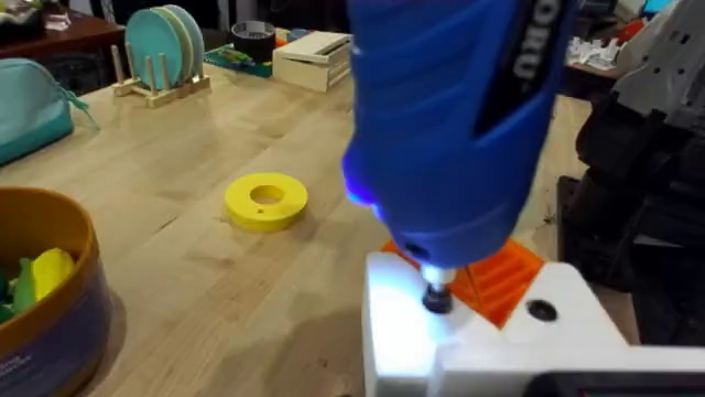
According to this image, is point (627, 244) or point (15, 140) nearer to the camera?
point (627, 244)

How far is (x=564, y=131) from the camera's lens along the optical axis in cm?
68.9

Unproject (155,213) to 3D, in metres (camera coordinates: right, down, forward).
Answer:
(-0.202, 0.011, 0.418)

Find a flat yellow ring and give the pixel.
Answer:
(267, 203)

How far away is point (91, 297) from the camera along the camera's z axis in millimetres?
248

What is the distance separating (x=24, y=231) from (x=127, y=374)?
12.8cm

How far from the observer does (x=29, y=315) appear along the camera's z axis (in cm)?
20.1

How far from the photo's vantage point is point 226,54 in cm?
78.9

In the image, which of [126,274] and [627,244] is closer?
[126,274]

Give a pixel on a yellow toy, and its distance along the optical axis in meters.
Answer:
(49, 271), 0.261 meters

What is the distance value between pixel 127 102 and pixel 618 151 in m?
0.648

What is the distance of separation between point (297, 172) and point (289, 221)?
0.106 meters

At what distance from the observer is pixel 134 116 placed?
1.911ft

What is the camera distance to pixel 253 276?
0.364m

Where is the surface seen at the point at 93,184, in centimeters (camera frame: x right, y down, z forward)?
(-28.6, -2.0, 44.7)

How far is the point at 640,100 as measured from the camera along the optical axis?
0.340 meters

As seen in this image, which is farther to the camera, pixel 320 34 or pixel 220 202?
pixel 320 34

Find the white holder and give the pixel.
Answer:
(484, 342)

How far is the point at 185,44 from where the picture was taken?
608mm

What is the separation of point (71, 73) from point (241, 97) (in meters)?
1.367
